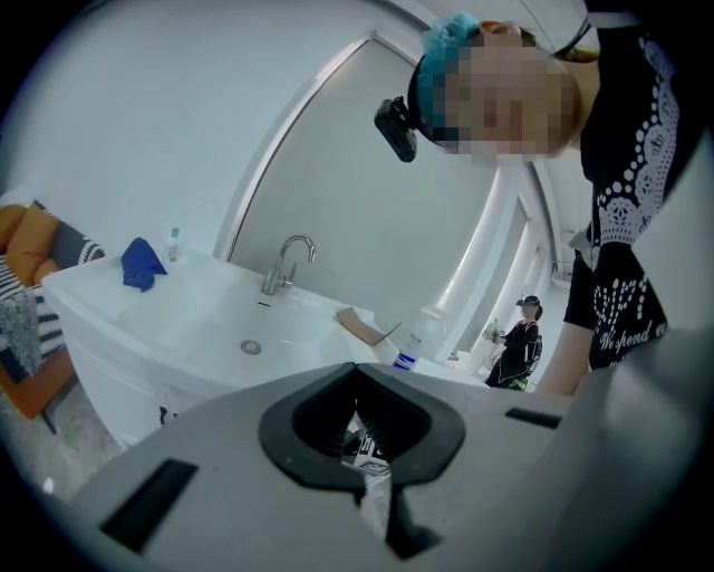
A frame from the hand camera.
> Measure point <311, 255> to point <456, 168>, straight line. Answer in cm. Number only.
131.4
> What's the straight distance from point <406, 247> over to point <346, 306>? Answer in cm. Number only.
58.6
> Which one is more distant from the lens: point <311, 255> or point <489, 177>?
point <489, 177>
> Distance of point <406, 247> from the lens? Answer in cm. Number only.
106.5
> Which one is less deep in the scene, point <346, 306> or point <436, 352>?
point <346, 306>
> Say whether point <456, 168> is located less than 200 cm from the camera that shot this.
Yes.
